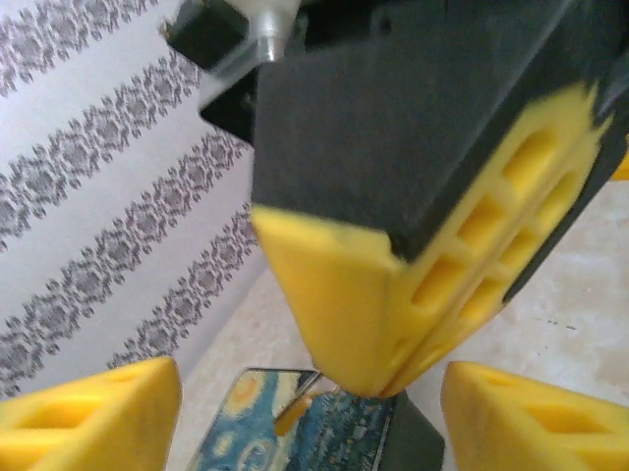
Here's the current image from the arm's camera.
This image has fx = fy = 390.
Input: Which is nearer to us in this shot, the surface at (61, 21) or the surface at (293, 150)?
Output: the surface at (293, 150)
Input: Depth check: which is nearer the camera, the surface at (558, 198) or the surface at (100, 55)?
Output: the surface at (558, 198)
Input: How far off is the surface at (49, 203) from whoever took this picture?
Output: roughly 510 mm
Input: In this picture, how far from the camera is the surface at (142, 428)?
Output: roughly 76 mm
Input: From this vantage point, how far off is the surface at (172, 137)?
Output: roughly 628 mm
